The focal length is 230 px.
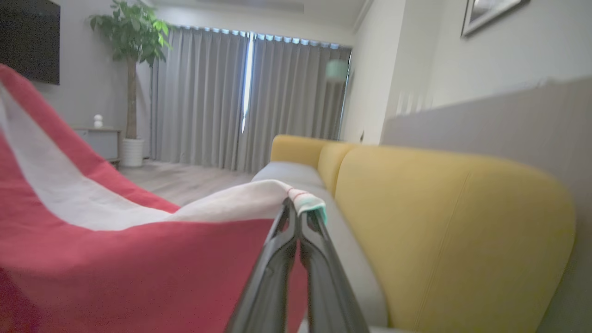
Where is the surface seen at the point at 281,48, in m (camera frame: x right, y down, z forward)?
(-0.226, -2.059, 3.421)

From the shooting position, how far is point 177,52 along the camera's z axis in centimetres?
340.9

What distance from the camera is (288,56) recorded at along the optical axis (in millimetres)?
3440

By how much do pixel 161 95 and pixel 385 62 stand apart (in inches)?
130.07

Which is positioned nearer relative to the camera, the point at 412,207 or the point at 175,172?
the point at 412,207

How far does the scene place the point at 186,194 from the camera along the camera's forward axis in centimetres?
215.9

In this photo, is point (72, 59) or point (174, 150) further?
point (174, 150)

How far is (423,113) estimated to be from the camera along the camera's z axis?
1192 mm

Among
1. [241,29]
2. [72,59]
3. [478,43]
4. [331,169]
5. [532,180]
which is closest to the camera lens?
[532,180]

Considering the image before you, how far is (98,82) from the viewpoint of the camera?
256.4 centimetres

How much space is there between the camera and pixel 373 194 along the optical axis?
2.664ft

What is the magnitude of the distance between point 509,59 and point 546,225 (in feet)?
3.21

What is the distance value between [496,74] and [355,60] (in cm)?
230.2

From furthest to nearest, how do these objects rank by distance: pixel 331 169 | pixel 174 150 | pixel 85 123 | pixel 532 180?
pixel 174 150, pixel 85 123, pixel 331 169, pixel 532 180

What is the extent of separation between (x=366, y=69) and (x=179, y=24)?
2856 millimetres

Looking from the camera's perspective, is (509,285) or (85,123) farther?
(85,123)

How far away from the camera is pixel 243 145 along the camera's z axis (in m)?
3.66

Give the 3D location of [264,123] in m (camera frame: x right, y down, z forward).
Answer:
(-0.501, -0.968, 3.610)

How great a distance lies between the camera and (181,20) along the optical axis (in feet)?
10.75

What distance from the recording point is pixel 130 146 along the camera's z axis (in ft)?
9.36

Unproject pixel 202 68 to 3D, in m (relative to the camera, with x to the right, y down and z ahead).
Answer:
(-1.440, -1.779, 3.455)

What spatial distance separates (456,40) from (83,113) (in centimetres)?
352.4

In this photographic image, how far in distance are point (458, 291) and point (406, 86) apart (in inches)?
62.47
